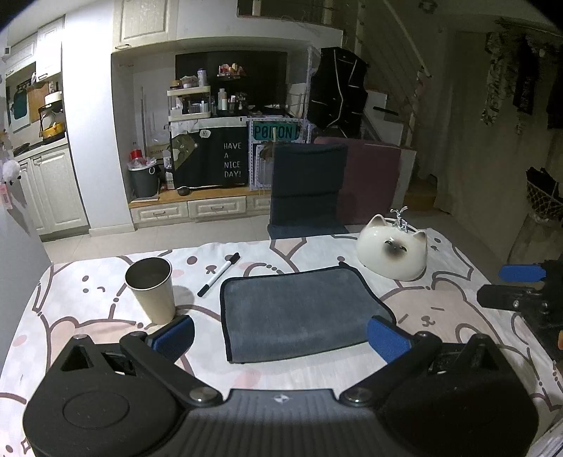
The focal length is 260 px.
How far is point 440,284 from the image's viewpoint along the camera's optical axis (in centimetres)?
55.7

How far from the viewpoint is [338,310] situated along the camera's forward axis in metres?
0.473

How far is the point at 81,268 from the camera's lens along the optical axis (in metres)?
0.524

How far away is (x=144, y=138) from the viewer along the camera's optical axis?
76.28 inches

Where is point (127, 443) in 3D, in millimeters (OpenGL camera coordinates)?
(-32, -39, -37)

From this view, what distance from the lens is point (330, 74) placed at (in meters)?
1.566

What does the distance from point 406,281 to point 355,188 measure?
162.7 cm

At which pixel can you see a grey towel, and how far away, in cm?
(299, 309), 47.4 cm

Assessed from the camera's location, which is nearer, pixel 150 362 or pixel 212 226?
pixel 150 362

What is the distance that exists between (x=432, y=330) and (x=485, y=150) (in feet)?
8.812

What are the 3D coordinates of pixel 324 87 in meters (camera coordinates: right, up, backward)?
(0.317, 1.240, -1.625)

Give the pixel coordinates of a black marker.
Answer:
[217,274]

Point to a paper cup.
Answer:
(152, 288)

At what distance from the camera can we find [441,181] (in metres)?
2.614

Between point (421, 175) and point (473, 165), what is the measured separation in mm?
730

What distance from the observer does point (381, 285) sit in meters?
0.551

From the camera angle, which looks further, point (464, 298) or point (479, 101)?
point (479, 101)

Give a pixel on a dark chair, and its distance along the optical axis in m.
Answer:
(306, 187), 1.249 m

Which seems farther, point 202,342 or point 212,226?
point 212,226

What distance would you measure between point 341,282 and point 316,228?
81.4 centimetres

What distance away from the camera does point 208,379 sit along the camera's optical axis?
358 millimetres
